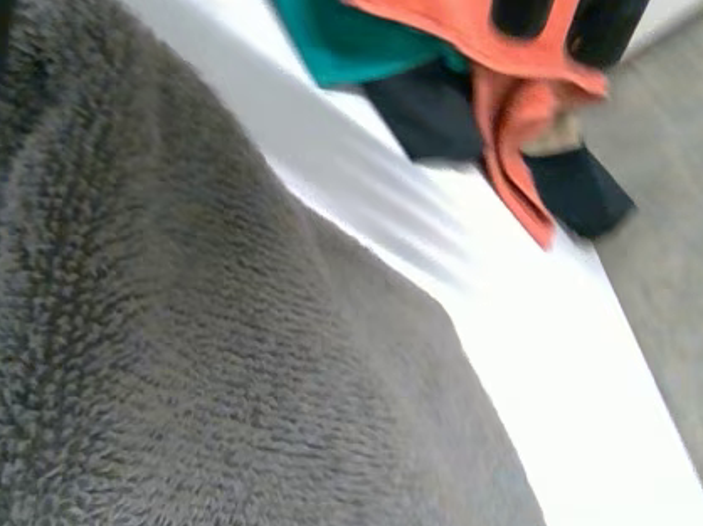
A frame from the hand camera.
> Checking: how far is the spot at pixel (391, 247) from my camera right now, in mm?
362 mm
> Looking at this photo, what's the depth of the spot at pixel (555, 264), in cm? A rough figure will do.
59 cm
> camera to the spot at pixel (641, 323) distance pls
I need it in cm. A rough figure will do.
69 cm
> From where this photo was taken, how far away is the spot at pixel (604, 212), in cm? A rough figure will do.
65 cm
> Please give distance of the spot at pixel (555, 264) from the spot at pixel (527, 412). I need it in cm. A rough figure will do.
23 cm
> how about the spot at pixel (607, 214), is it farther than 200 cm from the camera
No
